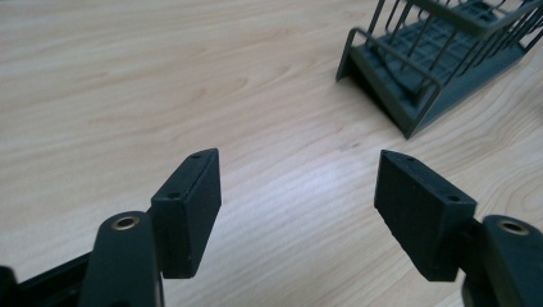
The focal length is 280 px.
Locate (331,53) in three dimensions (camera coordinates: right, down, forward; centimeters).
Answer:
(6.7, -11.5, 31.5)

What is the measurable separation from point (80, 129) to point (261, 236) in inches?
6.60

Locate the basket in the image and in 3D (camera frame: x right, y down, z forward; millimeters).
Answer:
(442, 70), at (160, -78, 259)

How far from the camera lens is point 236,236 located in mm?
183

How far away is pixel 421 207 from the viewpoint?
7.6 centimetres

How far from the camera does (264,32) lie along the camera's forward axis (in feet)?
1.078

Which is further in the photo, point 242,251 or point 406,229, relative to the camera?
point 242,251

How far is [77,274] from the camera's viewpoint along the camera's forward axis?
2.32 inches

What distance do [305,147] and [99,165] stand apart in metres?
0.158

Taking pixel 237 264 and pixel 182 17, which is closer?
pixel 237 264

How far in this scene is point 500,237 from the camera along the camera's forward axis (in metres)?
0.060

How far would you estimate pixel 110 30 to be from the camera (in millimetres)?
305

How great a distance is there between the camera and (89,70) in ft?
0.858

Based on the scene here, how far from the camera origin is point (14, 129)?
0.214m

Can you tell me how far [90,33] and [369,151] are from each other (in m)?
0.312

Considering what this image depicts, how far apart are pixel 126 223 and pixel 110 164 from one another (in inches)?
6.30

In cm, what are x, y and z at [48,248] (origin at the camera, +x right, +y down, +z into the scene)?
(-13.5, 5.8, 16.7)

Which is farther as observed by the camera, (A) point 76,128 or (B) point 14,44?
(B) point 14,44
